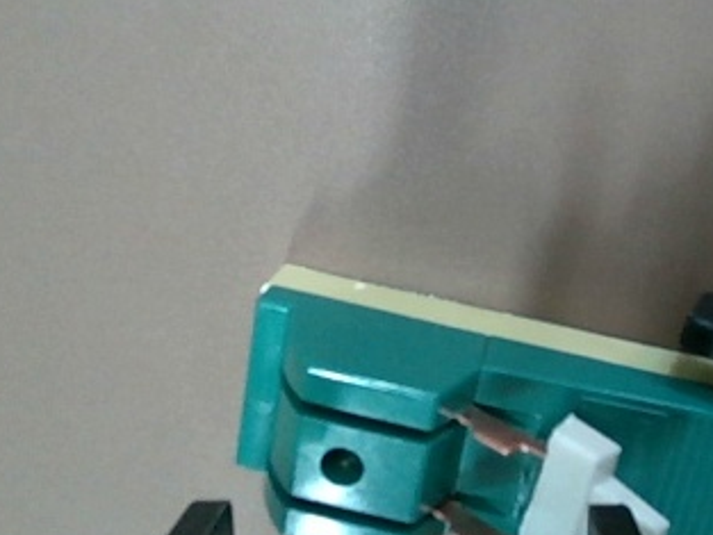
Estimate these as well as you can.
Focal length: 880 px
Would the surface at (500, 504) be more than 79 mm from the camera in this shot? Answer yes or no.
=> Yes.
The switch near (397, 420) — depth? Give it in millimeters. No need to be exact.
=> 173 mm.
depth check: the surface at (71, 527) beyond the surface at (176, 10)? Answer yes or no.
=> Yes.
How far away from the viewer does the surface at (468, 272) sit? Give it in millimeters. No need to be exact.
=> 207 mm.
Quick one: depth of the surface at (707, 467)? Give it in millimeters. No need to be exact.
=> 178 mm.
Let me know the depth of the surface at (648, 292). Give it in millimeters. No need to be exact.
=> 198 mm.
